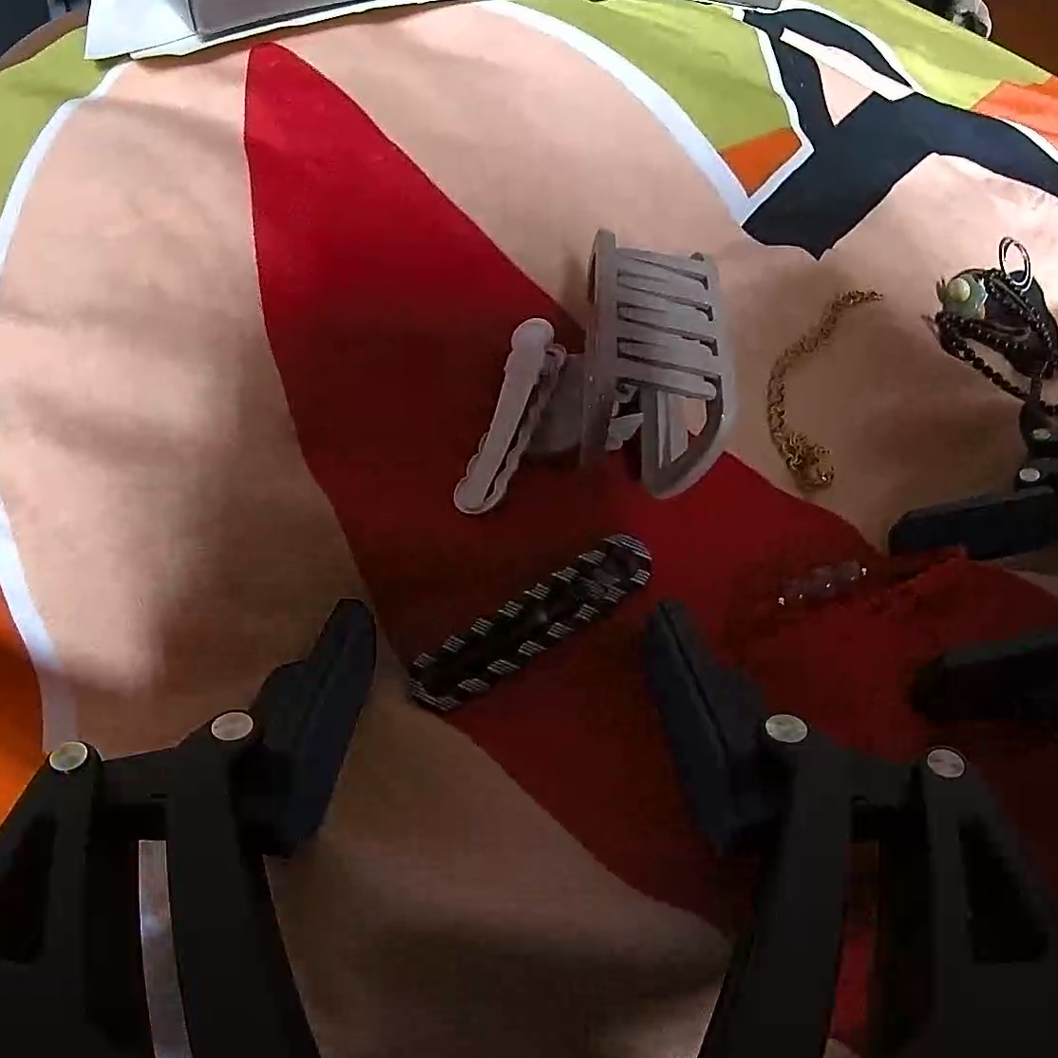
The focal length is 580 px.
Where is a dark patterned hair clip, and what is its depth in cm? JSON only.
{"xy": [529, 627], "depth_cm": 11.7}
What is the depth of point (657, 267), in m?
0.127
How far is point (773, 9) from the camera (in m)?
0.258
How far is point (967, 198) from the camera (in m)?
0.239
